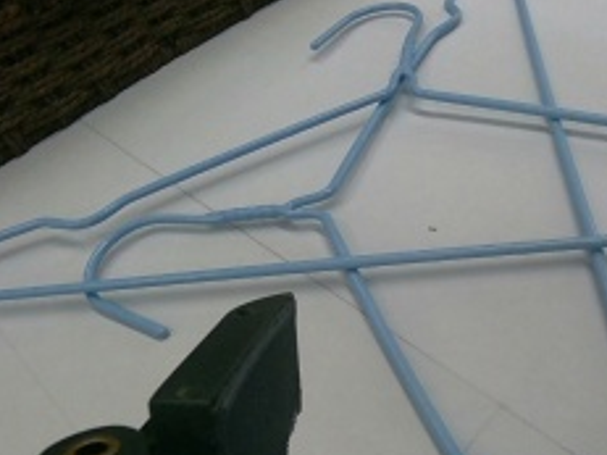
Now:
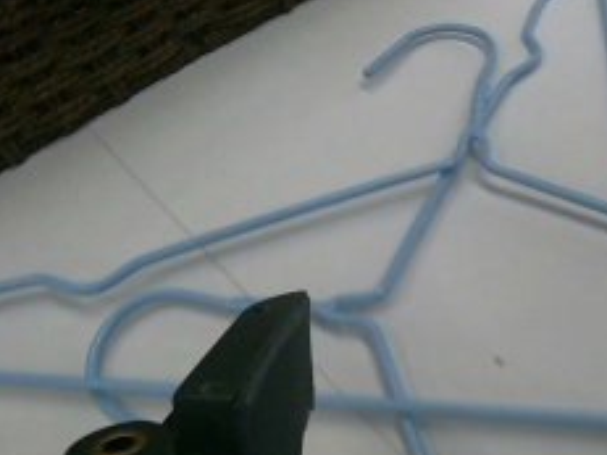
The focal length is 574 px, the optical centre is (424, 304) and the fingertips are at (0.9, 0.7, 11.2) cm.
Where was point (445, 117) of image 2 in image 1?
[381, 71]
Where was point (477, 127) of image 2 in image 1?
[407, 68]
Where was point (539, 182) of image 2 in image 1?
[461, 97]
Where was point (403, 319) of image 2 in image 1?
[350, 212]
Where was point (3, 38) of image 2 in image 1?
[6, 42]
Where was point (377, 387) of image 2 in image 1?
[325, 255]
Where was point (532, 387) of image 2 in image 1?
[461, 242]
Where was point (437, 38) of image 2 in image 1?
[374, 17]
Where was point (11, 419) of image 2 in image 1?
[22, 328]
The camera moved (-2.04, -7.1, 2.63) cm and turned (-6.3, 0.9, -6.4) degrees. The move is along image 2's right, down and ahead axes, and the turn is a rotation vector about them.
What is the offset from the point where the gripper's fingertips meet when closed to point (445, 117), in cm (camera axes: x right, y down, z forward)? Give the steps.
Same point in image 1: (381, 71)
Lens distortion: small
Corrected for the turn = (381, 71) rotated by (6.3, -0.9, 6.4) degrees = (401, -11)
Parallax in y = -11 - 117 = -128 px
Pixels from centre = -11 - 304 = -315 px
Depth = (focal length * move down - pixels from centre * move ahead) / parallax = (574 * (-7.1) - (-315) * 2.63) / (-128) = (-4075.4 - (-828.45)) / (-128) = -3246.95 / (-128) = 25.4 cm
Right of the camera = (x - centre x) * depth / focal length = (445 - 424) * 25.4 / 574 = 0.9 cm
Down from the camera = (y - centre y) * depth / focal length = (117 - 304) * 25.4 / 574 = -8.3 cm
Offset = (right, down, depth) - fingertips = (0.9, -8.3, 25.4) - (0.9, 0.7, 11.2) = (0.0, -9.0, 14.2) cm
Would the fingertips close on that exact spot? no
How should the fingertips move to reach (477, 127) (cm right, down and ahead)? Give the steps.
Same point in image 1: (407, 68)
Lens distortion: small
Corrected for the turn = (407, 68) rotated by (6.3, -0.9, 6.4) degrees = (428, -11)
Parallax in y = -11 - 127 = -138 px
Pixels from centre = -11 - 304 = -315 px
Depth = (focal length * move down - pixels from centre * move ahead) / parallax = (574 * (-7.1) - (-315) * 2.63) / (-138) = (-4075.4 - (-828.45)) / (-138) = -3246.95 / (-138) = 23.5 cm
Right of the camera = (x - centre x) * depth / focal length = (477 - 424) * 23.5 / 574 = 2.2 cm
Down from the camera = (y - centre y) * depth / focal length = (127 - 304) * 23.5 / 574 = -7.2 cm
Offset = (right, down, depth) - fingertips = (2.2, -7.2, 23.5) - (0.9, 0.7, 11.2) = (1.3, -7.9, 12.3) cm
Would the fingertips close on that exact spot? no
